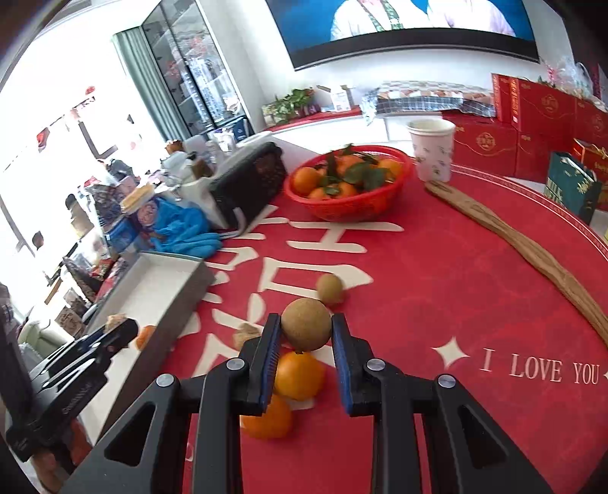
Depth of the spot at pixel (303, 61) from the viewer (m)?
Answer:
Approximately 1.302 meters
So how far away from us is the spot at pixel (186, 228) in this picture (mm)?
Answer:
Approximately 353 millimeters
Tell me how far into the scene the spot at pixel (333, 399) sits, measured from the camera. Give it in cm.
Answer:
Approximately 14.6 centimeters
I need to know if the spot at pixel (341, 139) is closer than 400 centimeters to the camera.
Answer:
Yes
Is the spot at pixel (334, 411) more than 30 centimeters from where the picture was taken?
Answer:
No
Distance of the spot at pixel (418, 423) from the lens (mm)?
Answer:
Approximately 108 millimeters
